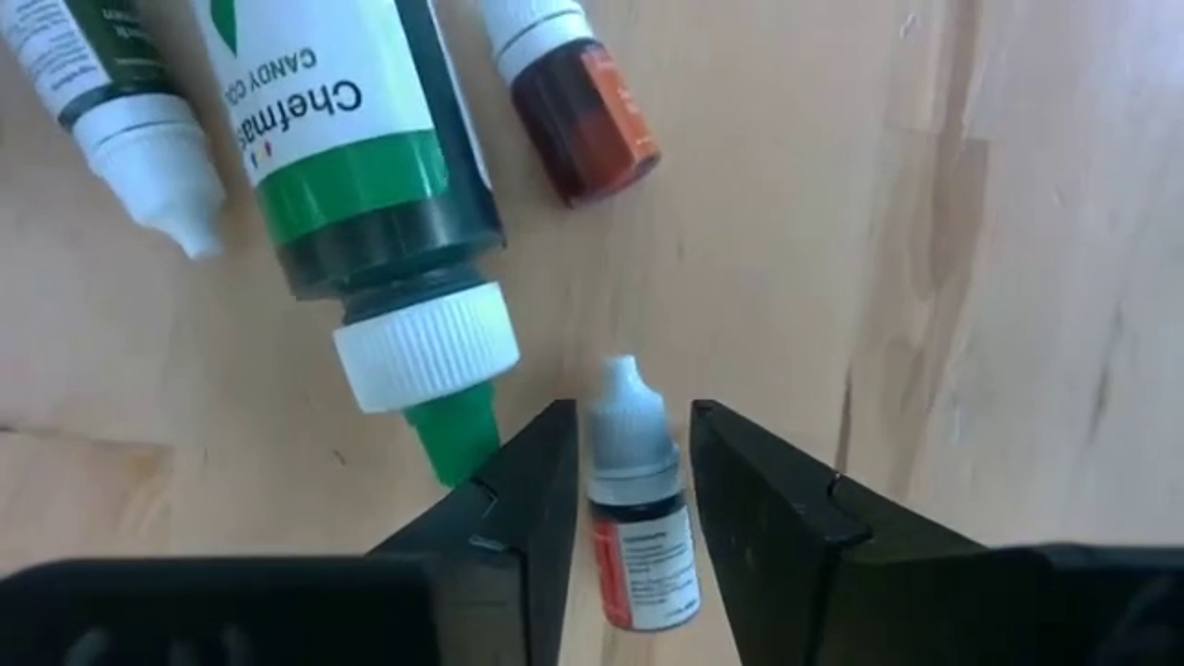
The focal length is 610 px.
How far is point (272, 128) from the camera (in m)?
0.079
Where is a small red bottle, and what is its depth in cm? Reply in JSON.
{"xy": [633, 498], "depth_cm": 10.1}
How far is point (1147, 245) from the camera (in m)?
0.123
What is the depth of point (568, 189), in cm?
10.0
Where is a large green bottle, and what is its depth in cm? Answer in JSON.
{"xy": [354, 148], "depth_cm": 7.9}
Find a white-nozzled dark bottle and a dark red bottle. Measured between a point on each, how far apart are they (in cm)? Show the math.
White-nozzled dark bottle: pixel (117, 100), depth ≈ 9.2 cm
Dark red bottle: pixel (583, 108), depth ≈ 9.6 cm
Difference across the image ≈ 7.2 cm
Depth difference = 9.6 - 9.2 = 0.4 cm
Total distance = sqrt(difference across the image^2 + depth difference^2) = sqrt(7.2^2 + 0.4^2) = 7.2 cm
